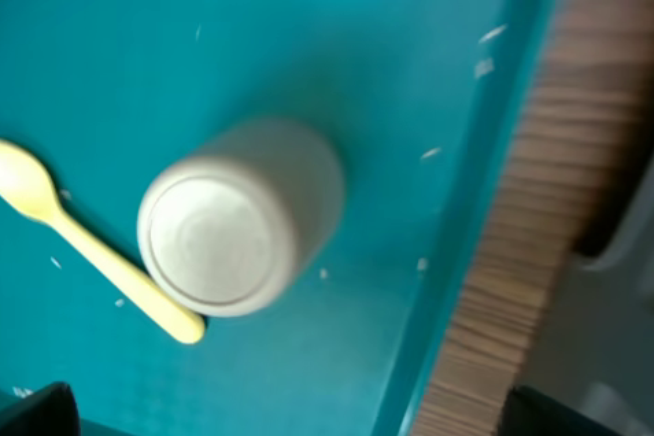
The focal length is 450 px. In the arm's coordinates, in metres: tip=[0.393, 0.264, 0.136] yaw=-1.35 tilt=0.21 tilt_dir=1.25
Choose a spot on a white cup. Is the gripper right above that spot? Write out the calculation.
White cup: at (241, 206)
Spot straight below the gripper: (338, 229)
Gap right in the image ~ -0.024 m
Gap up in the image ~ 0.030 m
Image right, in the arm's axes = (cos(yaw), sin(yaw)) = (cos(-1.35), sin(-1.35)) = (0.219, -0.976)
Image up, in the arm's axes = (-sin(yaw), cos(yaw)) = (0.976, 0.219)
Move = gap right * image right + gap up * image up = -0.024 * (0.219, -0.976) + 0.030 * (0.976, 0.219) = (0.024, 0.030) m
Target = tip + move = (0.393, 0.264) + (0.024, 0.030) = (0.417, 0.294) m
Length of the move = sqrt(0.024**2 + 0.030**2) = 0.038 m
Lined up (within 0.02 m)? 0.038 >= 0.02, so no
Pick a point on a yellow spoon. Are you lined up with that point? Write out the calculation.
Yellow spoon: at (13, 172)
Spot straight below the gripper: (338, 229)
Gap right in the image ~ -0.177 m
Gap up in the image ~ 0.023 m
Image right, in the arm's axes = (cos(yaw), sin(yaw)) = (cos(-1.35), sin(-1.35)) = (0.219, -0.976)
Image up, in the arm's axes = (-sin(yaw), cos(yaw)) = (0.976, 0.219)
Move = gap right * image right + gap up * image up = -0.177 * (0.219, -0.976) + 0.023 * (0.976, 0.219) = (-0.016, 0.178) m
Target = tip + move = (0.393, 0.264) + (-0.016, 0.178) = (0.377, 0.442) m
Length of the move = sqrt((-0.016)**2 + 0.178**2) = 0.179 m
Lined up (within 0.02 m)? 0.179 >= 0.02, so no
